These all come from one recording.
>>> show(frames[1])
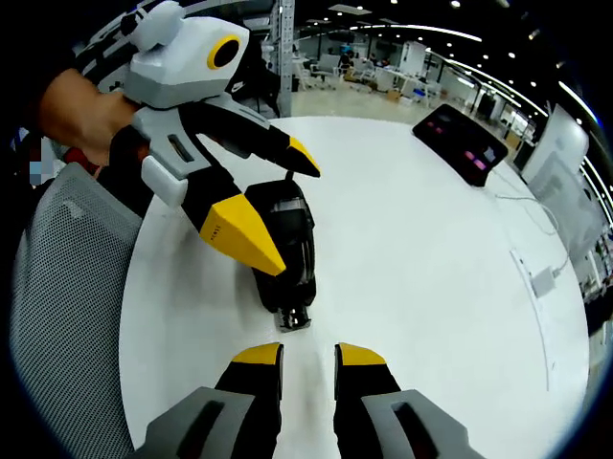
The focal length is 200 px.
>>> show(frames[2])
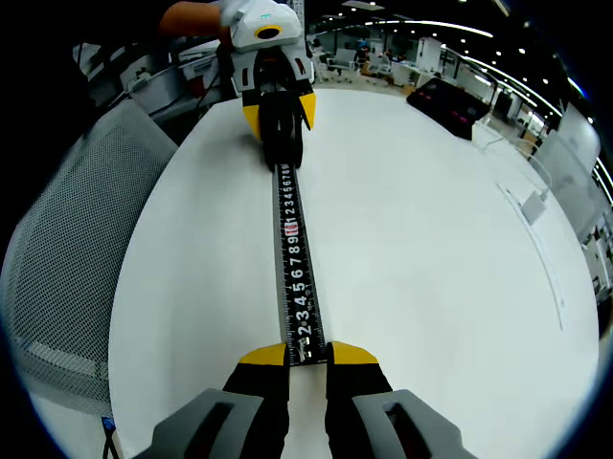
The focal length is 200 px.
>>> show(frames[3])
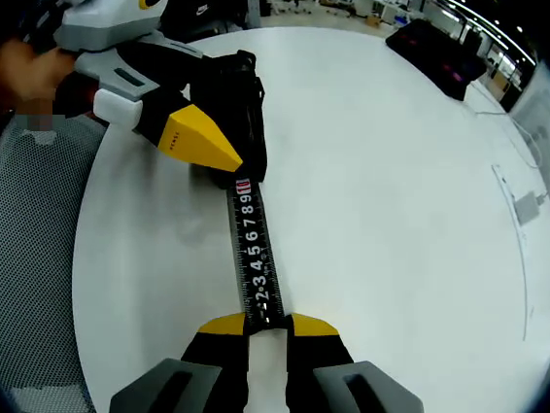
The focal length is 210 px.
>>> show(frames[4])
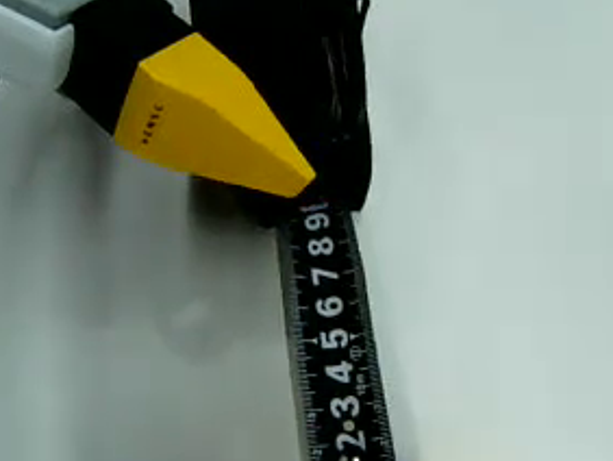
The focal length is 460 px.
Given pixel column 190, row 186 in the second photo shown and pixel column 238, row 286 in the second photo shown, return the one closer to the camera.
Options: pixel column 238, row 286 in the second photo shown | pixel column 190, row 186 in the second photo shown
pixel column 238, row 286 in the second photo shown

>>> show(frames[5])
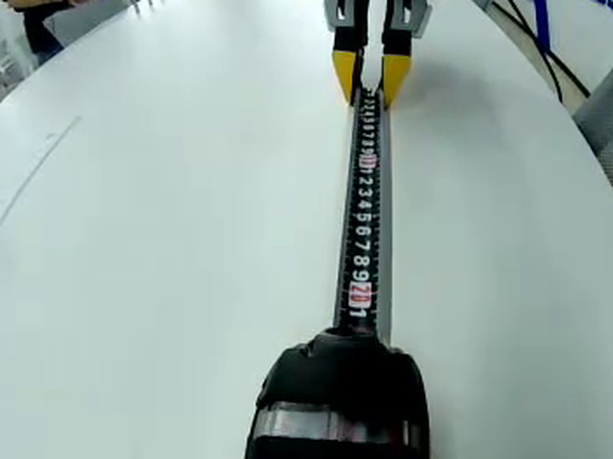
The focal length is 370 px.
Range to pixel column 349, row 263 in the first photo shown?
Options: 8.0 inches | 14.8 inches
8.0 inches

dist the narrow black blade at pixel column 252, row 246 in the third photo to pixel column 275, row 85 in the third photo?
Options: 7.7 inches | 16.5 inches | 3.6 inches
7.7 inches

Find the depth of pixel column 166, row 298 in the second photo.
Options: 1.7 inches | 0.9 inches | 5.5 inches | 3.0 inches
5.5 inches

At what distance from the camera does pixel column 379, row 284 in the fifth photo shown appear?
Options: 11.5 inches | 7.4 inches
7.4 inches

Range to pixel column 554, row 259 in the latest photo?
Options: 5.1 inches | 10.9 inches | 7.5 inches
7.5 inches

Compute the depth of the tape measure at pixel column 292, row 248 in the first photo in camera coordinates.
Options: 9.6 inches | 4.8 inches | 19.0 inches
4.8 inches

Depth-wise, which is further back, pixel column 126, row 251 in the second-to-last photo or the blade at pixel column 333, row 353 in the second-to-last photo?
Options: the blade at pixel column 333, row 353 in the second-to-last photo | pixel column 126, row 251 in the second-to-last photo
pixel column 126, row 251 in the second-to-last photo

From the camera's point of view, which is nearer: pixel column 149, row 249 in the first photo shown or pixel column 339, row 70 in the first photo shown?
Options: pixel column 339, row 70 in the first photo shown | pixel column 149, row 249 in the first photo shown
pixel column 149, row 249 in the first photo shown

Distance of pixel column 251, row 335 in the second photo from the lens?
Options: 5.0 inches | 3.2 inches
5.0 inches

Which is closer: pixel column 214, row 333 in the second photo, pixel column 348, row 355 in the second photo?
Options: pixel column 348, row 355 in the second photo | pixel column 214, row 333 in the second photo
pixel column 348, row 355 in the second photo

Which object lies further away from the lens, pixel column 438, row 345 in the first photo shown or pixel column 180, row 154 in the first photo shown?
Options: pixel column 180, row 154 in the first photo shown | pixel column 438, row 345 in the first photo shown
pixel column 438, row 345 in the first photo shown

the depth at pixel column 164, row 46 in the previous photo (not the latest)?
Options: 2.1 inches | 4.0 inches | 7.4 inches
4.0 inches

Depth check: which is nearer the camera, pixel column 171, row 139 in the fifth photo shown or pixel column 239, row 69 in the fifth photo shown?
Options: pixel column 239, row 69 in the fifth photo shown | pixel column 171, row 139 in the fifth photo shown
pixel column 171, row 139 in the fifth photo shown

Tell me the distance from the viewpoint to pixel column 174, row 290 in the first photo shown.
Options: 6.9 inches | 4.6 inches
6.9 inches

